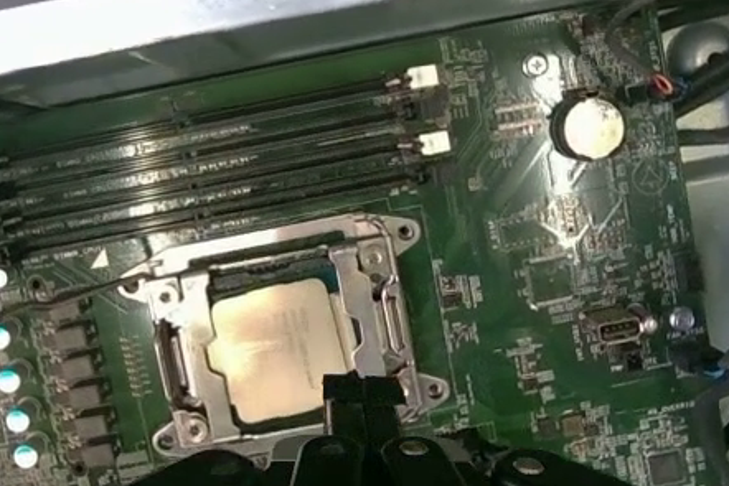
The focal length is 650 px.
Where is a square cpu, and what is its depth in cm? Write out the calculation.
Position in the image: (272, 350)
Edges: (209, 365), (340, 339)
Span in pixels = √((340 - 209)² + (365 - 339)²) = 134 px
Actual span ≈ 4.5 cm
Depth = focal length · actual span / span in pixels = 650 · 4.5 / 134 = 21.8 cm
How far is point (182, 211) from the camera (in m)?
0.22
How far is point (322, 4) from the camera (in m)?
0.07
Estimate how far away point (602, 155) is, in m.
0.22
